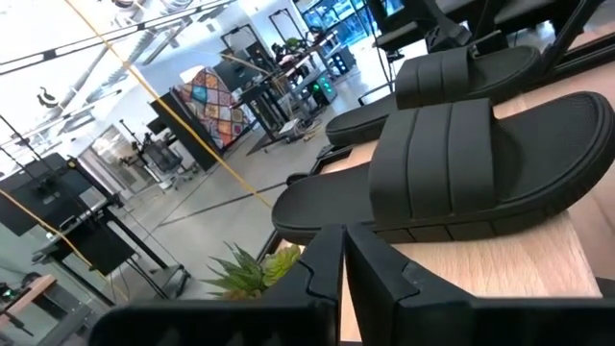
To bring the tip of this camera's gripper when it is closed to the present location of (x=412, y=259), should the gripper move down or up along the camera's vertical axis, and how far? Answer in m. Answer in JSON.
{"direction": "down", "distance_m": 0.035}

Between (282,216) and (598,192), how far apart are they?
349 mm

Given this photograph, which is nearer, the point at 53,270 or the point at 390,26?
the point at 390,26

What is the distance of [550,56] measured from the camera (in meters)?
0.536

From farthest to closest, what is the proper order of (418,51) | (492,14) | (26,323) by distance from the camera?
(26,323) > (418,51) > (492,14)

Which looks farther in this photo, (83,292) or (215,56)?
(215,56)

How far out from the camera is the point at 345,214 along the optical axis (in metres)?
0.233

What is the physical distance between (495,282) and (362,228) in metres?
0.108

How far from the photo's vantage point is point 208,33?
4.569 m

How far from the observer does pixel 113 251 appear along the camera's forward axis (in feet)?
7.039

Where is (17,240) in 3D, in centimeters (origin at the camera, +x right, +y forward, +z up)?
(-174.4, 183.7, -38.3)

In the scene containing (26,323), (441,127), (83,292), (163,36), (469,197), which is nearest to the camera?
(469,197)

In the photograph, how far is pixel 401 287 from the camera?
62mm

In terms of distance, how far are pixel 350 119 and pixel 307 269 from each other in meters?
0.375

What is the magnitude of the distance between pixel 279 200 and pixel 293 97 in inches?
182.99

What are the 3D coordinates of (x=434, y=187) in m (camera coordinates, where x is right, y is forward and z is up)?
(0.072, 0.181, -0.007)

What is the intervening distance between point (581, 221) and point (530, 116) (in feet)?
0.640

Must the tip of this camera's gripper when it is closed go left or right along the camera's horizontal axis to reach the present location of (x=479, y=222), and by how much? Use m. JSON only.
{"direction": "right", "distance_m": 0.086}

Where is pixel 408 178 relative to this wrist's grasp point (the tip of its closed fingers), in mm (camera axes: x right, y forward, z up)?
(49, 78, 18)

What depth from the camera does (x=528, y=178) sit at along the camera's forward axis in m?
0.174

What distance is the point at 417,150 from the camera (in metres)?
0.196

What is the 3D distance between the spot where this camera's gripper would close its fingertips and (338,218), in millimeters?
125

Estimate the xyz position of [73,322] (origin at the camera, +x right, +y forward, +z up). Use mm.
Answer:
(-1186, 1541, -730)

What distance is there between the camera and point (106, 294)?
2.217 meters

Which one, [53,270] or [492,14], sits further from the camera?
[53,270]

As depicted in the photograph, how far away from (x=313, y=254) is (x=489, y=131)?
16.0cm

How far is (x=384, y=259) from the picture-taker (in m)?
0.075
